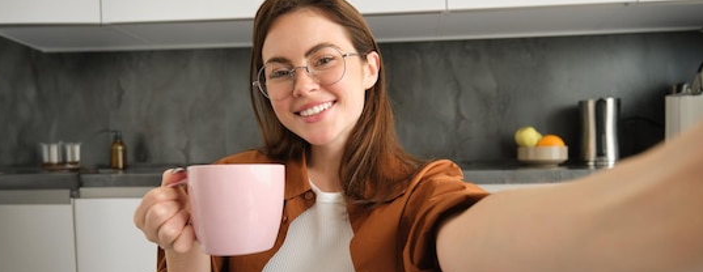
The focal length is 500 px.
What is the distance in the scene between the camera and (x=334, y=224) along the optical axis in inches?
29.3

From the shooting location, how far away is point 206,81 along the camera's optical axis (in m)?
2.18

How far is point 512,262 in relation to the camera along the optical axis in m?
0.28

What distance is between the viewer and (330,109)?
2.46ft

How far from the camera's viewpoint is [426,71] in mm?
2088

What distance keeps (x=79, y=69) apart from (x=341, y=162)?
6.16ft

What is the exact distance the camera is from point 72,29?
190 cm

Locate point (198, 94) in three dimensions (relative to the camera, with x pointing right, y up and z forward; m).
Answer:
(-0.66, 0.18, 2.19)

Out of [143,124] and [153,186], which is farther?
[143,124]

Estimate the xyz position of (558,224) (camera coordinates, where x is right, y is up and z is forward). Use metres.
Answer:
(0.10, -0.04, 0.23)

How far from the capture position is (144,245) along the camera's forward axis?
64.7 inches

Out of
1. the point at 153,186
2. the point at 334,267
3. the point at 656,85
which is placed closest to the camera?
the point at 334,267

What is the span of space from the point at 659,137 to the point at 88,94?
242cm

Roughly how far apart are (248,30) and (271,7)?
1.17 meters

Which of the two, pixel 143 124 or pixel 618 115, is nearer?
pixel 618 115

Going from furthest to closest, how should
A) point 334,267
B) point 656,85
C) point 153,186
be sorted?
point 656,85 → point 153,186 → point 334,267

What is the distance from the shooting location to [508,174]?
5.15 feet

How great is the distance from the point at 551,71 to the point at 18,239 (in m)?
2.05

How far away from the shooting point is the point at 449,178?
2.11 ft

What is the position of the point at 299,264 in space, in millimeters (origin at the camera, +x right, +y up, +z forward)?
(-75, -185, 713)

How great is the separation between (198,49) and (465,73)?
115 centimetres

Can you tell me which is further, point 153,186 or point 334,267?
point 153,186

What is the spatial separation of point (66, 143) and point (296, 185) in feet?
5.97
